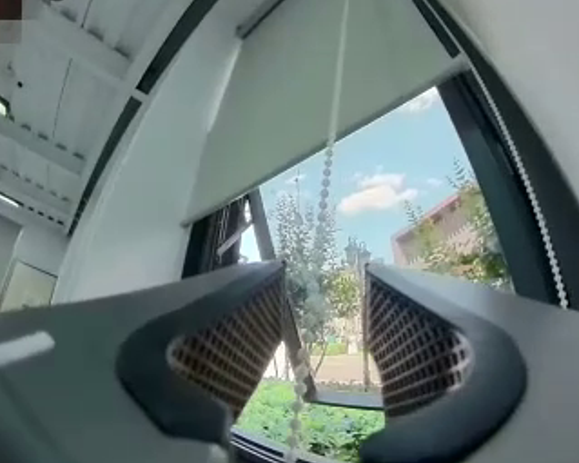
The roller blind at x=313, y=66 is it farther from camera than the point at x=118, y=129? Answer in JSON.
Answer: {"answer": false}
The point at x=102, y=91 is it farther from camera than the point at x=147, y=307? Answer in JSON.
Answer: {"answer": true}
The point at x=244, y=28 is it farther from camera than the point at x=233, y=109? Answer in JSON.
Answer: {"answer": true}
The point at x=113, y=289 is it farther from camera than the point at x=403, y=364? Answer in JSON.
Answer: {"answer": true}
Can you estimate how far the roller blind at x=313, y=66 is from the point at x=113, y=289 (cm)? Answer in JSON.
Answer: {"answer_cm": 65.4}
What distance separates the point at x=244, y=28 from the point at x=118, y=129 (cm)? Answer in JSON.
Answer: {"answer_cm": 157.9}
